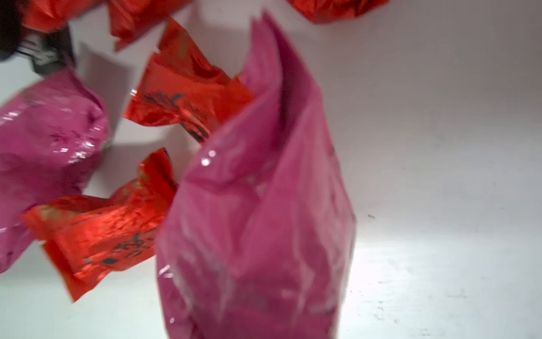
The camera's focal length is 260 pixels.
Farther one, the point at <320, 336> or the point at <22, 222>? Answer: The point at <22, 222>.
Compute the depth of the point at <79, 32> in camera coordinates. Answer: Roughly 0.157 m.
Tell me the distance from the viewpoint to the point at <401, 14>. Answer: Roughly 0.136 m.
What is the depth value of the point at <520, 144>? Answer: Roughly 0.136 m.
What's the length of the vector from the point at <320, 336> to the point at <520, 144>? Answer: Roughly 0.135 m.
please estimate depth for the point at <180, 41> Answer: Roughly 0.127 m.
What distance separates the point at <472, 245> from the camera? Answer: Roughly 0.143 m.
